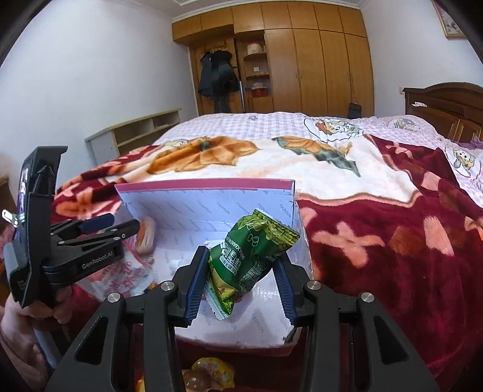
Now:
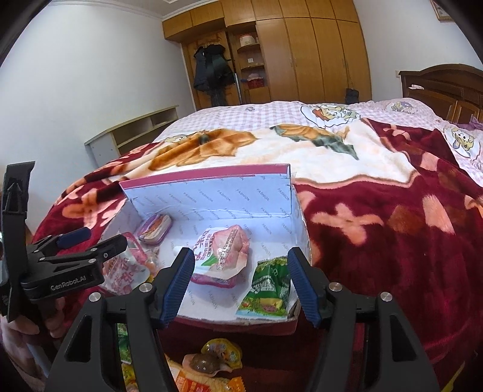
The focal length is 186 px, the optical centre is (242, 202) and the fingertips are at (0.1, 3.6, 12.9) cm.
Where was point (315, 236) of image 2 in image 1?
[315, 256]
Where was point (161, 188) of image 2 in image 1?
[157, 195]
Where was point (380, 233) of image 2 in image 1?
[381, 255]
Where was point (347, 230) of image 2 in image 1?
[348, 251]
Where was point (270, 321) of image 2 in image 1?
[267, 346]
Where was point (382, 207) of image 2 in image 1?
[382, 227]
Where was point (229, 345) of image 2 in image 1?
[221, 364]
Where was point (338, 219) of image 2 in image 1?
[339, 239]
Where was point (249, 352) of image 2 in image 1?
[242, 373]
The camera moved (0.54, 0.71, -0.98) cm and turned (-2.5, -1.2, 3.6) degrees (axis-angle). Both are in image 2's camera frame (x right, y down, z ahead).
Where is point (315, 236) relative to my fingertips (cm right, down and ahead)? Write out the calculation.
In image 1: (315, 256)
Lens distortion: small
Without the rotation = (315, 256) rotated by (2.5, 1.2, -3.6) degrees = (322, 243)
Disparity in x = 322 − 315 = 7 px, too small to triangulate
Depth ≈ 20.4 cm
Right of the camera ≈ 8.5 cm
Down from the camera ≈ 4.0 cm
Offset = (right, down, depth) − fingertips = (8.5, 4.0, 20.4) − (0.1, 3.6, 12.9) = (8.4, 0.4, 7.5) cm
Between the fingers? no
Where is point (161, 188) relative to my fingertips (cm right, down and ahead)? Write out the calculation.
In image 1: (157, 195)
Lens distortion: small
Without the rotation = (157, 195) rotated by (2.5, 1.2, -3.6) degrees = (161, 192)
Disparity in y = 192 − 188 = 4 px, too small to triangulate
Depth ≈ 26.0 cm
Right of the camera ≈ -12.2 cm
Down from the camera ≈ -2.1 cm
Offset = (right, down, depth) − fingertips = (-12.2, -2.1, 26.0) − (0.1, 3.6, 12.9) = (-12.3, -5.7, 13.1) cm
Between the fingers? no
